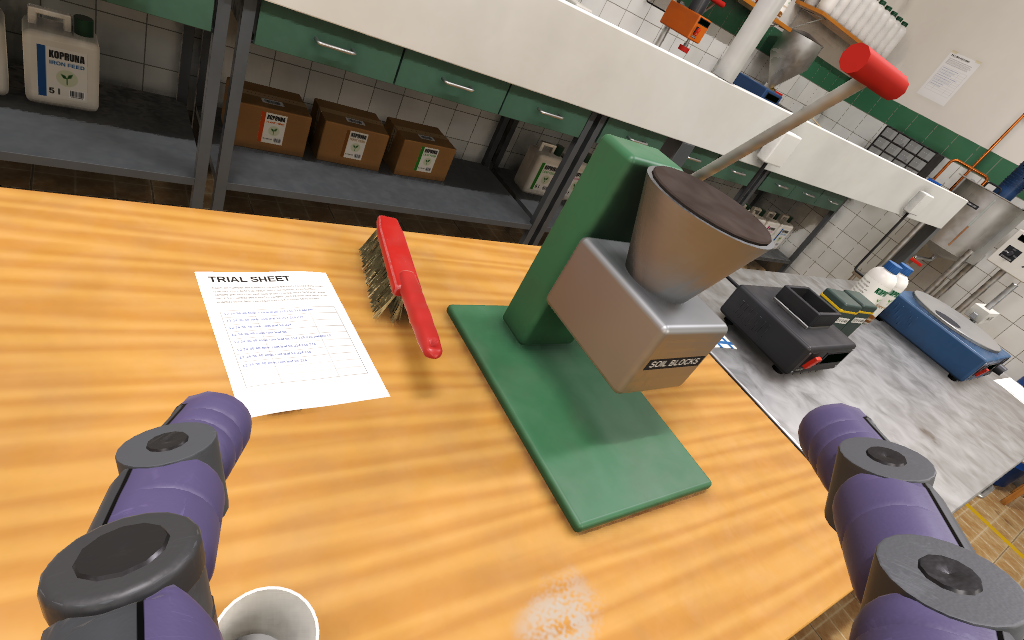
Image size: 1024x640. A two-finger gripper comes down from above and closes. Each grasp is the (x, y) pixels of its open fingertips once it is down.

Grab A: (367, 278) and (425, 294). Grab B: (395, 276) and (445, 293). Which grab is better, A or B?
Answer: A

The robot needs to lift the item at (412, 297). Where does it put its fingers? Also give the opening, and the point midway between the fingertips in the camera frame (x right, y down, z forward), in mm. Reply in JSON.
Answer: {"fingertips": [[370, 289], [426, 288]], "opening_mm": 77, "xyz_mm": [-138, -38, 675]}

